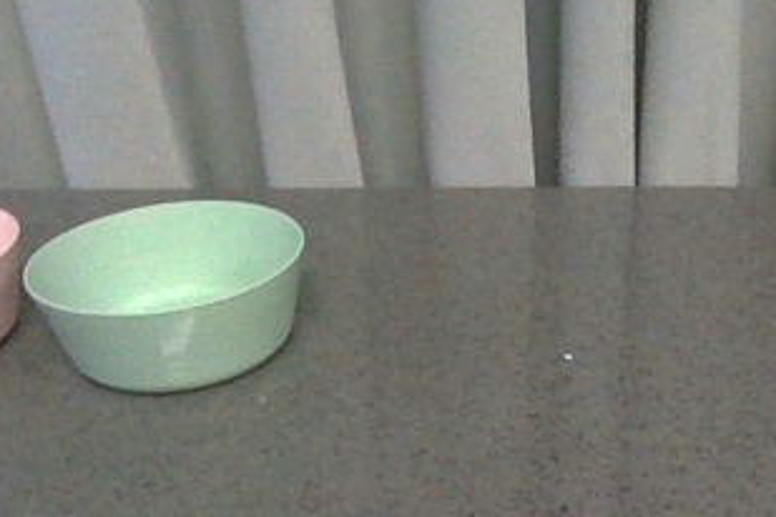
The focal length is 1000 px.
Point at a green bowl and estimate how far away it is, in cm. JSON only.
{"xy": [131, 317], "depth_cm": 38.4}
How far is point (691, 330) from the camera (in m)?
0.465
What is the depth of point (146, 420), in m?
0.401
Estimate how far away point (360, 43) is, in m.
0.603
